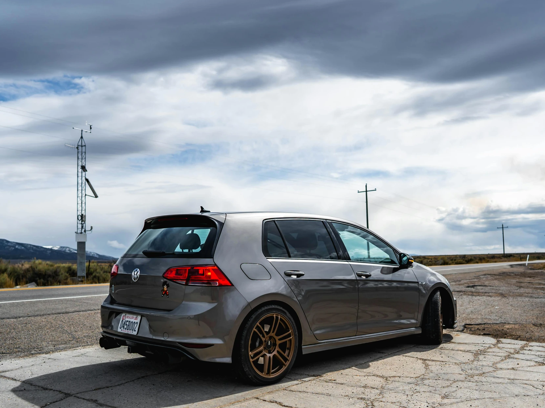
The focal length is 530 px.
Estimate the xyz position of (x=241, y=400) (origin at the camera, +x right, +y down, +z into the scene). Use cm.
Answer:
(-26, 163, 439)

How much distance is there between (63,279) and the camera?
24.3m

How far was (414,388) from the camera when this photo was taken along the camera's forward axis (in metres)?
4.73

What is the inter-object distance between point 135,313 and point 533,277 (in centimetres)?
2192

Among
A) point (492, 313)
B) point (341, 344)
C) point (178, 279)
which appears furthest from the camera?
point (492, 313)

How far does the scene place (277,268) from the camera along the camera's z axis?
200 inches

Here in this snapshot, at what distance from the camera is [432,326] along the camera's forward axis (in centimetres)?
672

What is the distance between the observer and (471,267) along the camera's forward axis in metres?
43.0

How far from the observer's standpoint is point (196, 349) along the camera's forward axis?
454cm

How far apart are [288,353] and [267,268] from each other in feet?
2.80

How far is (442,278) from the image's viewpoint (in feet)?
23.7

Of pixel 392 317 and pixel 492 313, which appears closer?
pixel 392 317

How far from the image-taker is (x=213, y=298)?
15.1 ft

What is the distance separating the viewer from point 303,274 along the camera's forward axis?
5245mm

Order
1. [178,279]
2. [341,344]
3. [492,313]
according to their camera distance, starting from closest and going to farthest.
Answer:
[178,279] < [341,344] < [492,313]

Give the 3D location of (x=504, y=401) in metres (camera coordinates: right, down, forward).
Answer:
(1.93, 1.64, 4.28)

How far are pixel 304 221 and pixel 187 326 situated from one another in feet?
6.11

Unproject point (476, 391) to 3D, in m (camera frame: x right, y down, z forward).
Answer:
(1.82, 1.67, 4.61)

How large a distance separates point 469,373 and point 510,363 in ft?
2.48

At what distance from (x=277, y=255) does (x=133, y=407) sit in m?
1.88

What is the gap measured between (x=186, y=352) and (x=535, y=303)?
9647 mm

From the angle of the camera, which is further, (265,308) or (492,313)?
(492,313)

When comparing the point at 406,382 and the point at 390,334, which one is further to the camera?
the point at 390,334
